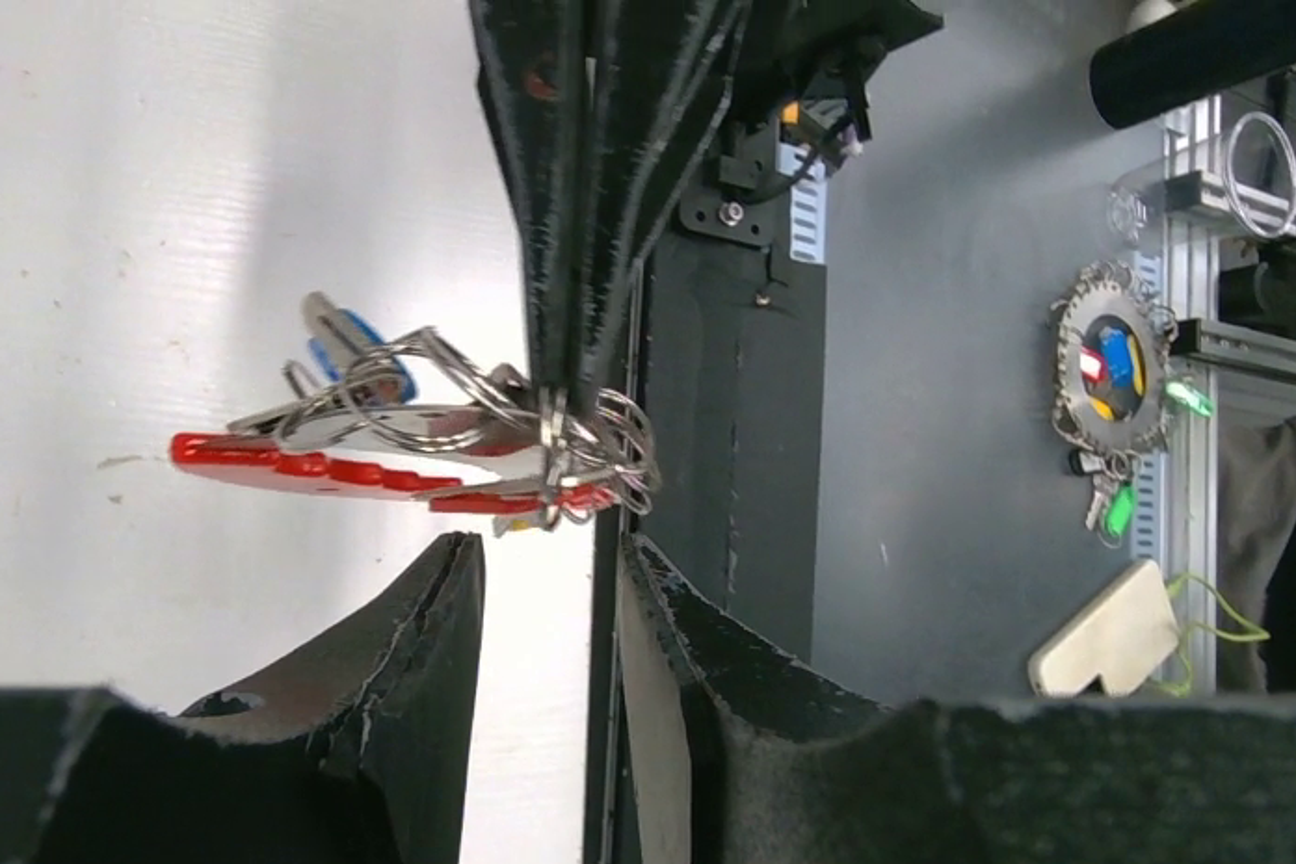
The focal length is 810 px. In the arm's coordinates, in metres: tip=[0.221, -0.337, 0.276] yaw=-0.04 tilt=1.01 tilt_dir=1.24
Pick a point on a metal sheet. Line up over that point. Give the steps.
Metal sheet: pixel (73, 177)
Going straight down, the gripper lands at: (334, 526)
Offset right in the picture: about -0.114 m
Offset up in the picture: about 0.149 m
Picture right, in the arm's axes = (cos(yaw), sin(yaw)) = (cos(-0.04), sin(-0.04)) = (0.999, -0.040)
Picture up, in the arm's axes = (-sin(yaw), cos(yaw)) = (0.040, 0.999)
Move = offset right * picture right + offset up * picture up = -0.114 * (0.999, -0.040) + 0.149 * (0.040, 0.999) = (-0.108, 0.153) m
Target = tip + move = (0.221, -0.337) + (-0.108, 0.153) = (0.113, -0.184) m
Length of the move = sqrt((-0.108)^2 + 0.153^2) = 0.187 m
Lined up already (within 0.02 m)? 0.187 >= 0.02, so no
